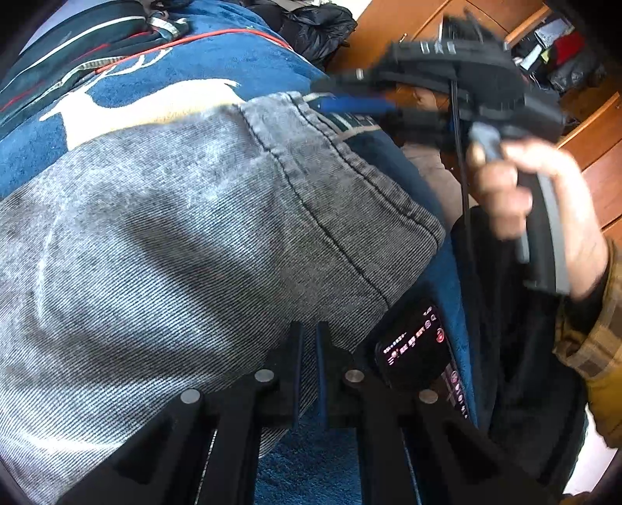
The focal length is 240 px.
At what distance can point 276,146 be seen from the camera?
140 mm

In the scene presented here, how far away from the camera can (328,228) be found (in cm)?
14.1

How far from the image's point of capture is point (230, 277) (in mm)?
114

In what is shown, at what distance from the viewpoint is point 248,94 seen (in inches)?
6.19

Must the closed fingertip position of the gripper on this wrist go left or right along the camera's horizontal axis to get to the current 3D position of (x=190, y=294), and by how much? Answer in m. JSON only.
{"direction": "left", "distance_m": 0.054}

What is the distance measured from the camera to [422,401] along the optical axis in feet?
0.208

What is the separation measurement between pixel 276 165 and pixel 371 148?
0.111m

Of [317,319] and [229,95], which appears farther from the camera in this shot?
[229,95]

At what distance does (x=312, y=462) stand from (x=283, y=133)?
20.0 cm

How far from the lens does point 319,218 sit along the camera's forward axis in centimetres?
14.0

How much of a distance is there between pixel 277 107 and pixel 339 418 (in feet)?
0.619

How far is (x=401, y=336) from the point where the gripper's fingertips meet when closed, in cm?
6.2

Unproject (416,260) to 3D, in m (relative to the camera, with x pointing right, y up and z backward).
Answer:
(0.073, 0.004, -0.148)

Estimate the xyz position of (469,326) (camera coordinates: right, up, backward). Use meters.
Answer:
(0.158, -0.058, -0.189)

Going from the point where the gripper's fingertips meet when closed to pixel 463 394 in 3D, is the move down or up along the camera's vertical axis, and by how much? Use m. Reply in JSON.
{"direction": "down", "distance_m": 0.078}

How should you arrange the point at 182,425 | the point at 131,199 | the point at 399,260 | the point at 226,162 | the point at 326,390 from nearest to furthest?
1. the point at 182,425
2. the point at 326,390
3. the point at 131,199
4. the point at 226,162
5. the point at 399,260

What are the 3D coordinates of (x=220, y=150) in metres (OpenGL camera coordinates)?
(-0.052, 0.069, -0.124)

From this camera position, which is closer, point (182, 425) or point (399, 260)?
point (182, 425)

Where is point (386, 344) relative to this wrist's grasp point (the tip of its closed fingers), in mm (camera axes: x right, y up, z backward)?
(48, -13, -4)

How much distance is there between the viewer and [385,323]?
0.148m

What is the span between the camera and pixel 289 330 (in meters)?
0.119

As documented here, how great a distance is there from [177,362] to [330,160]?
0.150m

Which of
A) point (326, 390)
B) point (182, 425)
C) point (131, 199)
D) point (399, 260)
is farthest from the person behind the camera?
point (399, 260)

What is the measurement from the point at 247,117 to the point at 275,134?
2.4 cm

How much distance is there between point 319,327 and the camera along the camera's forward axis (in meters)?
0.115

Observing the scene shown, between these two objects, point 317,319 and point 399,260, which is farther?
point 399,260
